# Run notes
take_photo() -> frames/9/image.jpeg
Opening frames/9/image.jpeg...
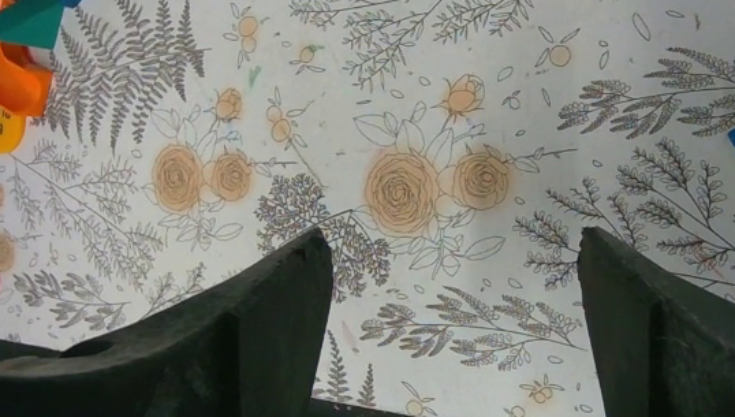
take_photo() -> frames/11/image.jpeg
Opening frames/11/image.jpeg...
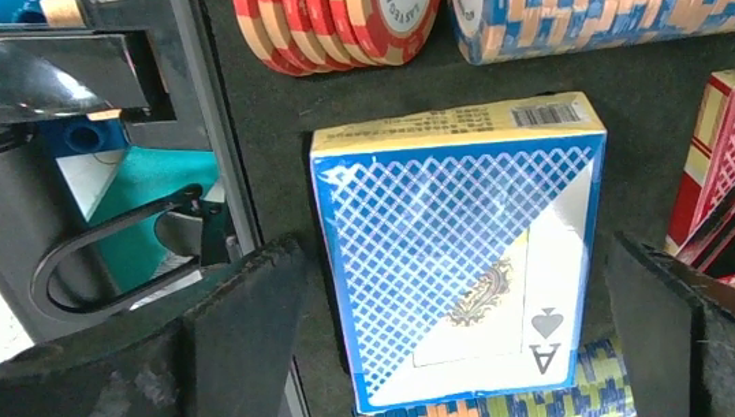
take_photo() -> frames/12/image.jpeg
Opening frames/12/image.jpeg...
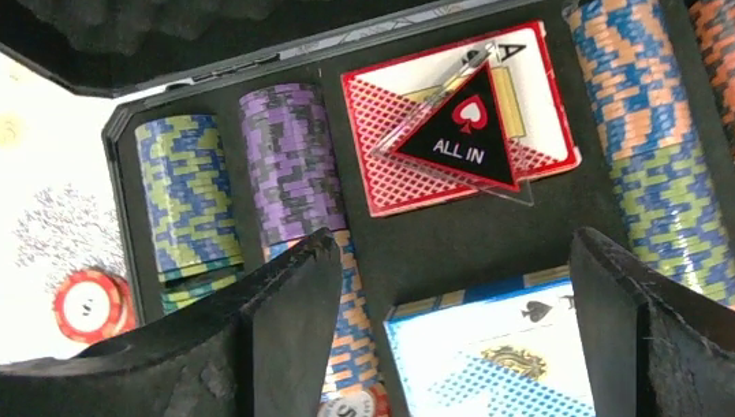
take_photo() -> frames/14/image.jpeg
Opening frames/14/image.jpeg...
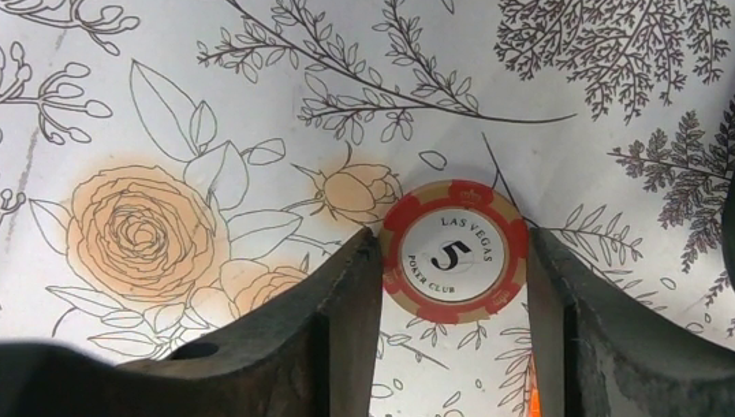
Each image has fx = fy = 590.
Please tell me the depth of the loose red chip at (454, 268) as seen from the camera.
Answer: Depth: 15.1 centimetres.
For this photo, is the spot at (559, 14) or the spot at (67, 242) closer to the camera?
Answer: The closer one is the spot at (559, 14).
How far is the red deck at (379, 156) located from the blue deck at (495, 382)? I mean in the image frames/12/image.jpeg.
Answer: I get 10.4 centimetres.
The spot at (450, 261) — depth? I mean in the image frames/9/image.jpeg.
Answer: I'd say 27.5 centimetres.
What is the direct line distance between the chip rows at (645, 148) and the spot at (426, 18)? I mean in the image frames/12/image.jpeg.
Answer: Somewhere around 11.0 centimetres.
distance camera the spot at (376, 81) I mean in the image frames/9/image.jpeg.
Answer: About 28.8 centimetres from the camera.
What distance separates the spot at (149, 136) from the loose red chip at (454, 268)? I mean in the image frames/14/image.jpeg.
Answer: approx 8.1 centimetres
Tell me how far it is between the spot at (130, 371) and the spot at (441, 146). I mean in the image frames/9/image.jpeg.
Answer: About 21.8 centimetres, straight-line.
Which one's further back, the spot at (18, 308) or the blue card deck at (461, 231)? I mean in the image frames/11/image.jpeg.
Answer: The more distant is the spot at (18, 308).
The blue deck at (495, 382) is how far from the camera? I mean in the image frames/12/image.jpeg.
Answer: Maybe 23.7 centimetres.
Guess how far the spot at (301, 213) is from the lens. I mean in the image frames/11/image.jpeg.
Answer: The camera is 14.7 centimetres from the spot at (301, 213).
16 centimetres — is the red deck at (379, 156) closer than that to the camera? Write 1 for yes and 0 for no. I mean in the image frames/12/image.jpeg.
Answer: 0
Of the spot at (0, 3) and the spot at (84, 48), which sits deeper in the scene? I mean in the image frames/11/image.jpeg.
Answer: The spot at (0, 3) is more distant.
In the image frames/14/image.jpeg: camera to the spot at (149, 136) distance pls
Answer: It's 14.9 centimetres away.
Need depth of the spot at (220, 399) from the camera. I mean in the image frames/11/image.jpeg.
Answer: 10.4 centimetres, roughly.
